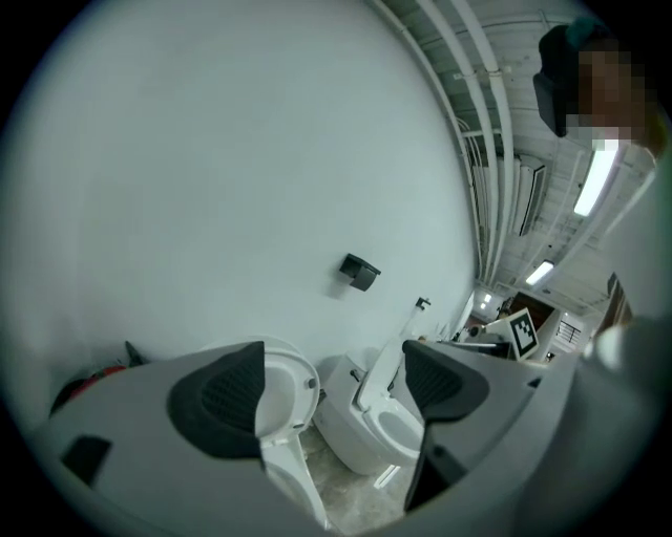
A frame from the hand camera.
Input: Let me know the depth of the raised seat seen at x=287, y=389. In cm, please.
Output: Roughly 35.9cm.
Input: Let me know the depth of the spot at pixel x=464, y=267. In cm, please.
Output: Roughly 235.8cm.
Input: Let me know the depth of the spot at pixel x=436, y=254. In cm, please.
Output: Roughly 137.7cm.
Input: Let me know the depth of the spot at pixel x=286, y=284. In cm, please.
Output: Roughly 63.3cm.
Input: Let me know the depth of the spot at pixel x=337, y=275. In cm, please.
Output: Roughly 76.8cm.
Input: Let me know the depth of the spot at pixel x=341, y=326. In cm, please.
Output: Roughly 92.2cm.
